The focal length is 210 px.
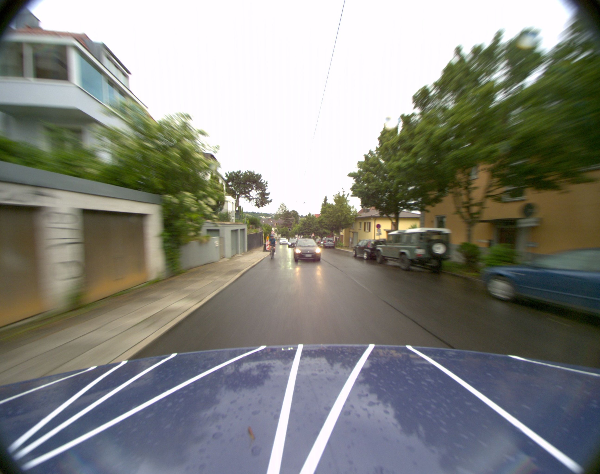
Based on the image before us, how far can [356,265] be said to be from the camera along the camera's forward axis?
12.8 metres

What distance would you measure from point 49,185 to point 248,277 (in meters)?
6.03

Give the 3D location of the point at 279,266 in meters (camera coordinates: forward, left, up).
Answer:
(11.93, 1.24, -1.53)

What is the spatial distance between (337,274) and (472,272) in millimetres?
5959

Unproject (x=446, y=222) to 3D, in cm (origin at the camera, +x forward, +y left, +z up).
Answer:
(1557, -1075, 125)

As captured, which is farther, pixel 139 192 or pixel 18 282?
pixel 139 192

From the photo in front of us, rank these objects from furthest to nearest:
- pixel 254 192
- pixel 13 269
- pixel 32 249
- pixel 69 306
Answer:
pixel 254 192
pixel 69 306
pixel 32 249
pixel 13 269

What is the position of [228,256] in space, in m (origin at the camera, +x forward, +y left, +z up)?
(15.28, 5.26, -1.24)

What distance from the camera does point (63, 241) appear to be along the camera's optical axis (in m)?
4.20

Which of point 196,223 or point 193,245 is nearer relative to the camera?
point 193,245

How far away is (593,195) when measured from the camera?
8.11 m

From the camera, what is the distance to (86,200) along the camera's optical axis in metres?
4.63

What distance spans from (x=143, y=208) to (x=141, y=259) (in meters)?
1.59

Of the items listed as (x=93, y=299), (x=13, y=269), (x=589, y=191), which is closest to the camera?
(x=13, y=269)

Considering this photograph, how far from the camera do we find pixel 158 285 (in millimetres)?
7097

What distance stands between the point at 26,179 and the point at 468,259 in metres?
13.2

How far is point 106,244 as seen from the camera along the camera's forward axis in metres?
5.31

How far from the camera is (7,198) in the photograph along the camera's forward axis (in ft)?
11.1

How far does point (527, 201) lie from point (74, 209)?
1694cm

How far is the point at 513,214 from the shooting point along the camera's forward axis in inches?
432

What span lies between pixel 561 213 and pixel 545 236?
3.70 feet

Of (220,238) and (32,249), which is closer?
(32,249)

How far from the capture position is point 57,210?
4.08m
